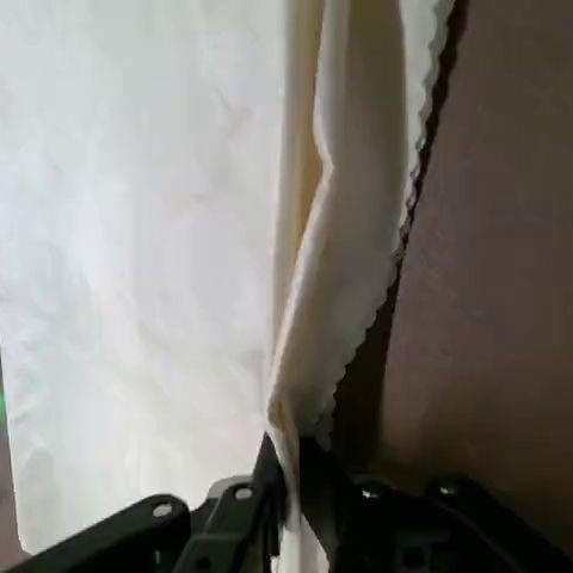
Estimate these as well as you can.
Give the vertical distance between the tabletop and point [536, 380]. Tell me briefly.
Its height is 0.0cm.
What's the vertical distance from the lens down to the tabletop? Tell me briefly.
The camera is at 9.8cm.
